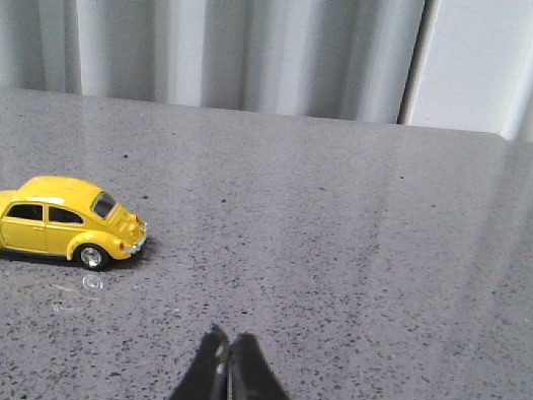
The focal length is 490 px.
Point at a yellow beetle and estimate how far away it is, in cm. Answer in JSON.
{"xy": [59, 215], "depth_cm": 27.3}
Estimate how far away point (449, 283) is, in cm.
30.0
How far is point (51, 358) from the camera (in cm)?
21.8
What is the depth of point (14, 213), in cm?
27.6
